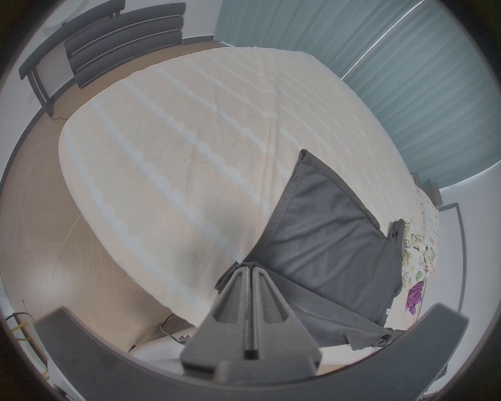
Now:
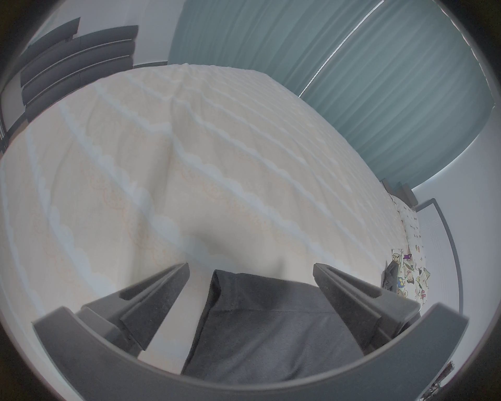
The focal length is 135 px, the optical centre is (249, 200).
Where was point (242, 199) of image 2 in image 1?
[309, 130]
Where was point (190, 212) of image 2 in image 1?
[291, 128]
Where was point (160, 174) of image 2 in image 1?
[277, 111]
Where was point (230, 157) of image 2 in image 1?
[302, 113]
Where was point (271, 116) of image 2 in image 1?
[320, 95]
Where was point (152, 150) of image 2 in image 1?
[269, 100]
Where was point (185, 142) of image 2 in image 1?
[282, 101]
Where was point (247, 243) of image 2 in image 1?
[312, 146]
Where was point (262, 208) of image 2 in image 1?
[317, 137]
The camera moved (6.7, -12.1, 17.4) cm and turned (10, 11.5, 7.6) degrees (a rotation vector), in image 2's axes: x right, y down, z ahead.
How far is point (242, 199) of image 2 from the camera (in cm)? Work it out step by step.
In image 1: (309, 130)
Lens distortion: too large to triangulate
Estimated depth ≈ 14.9 cm
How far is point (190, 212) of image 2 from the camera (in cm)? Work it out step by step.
In image 1: (291, 128)
Lens distortion: too large to triangulate
Estimated depth ≈ 11.6 cm
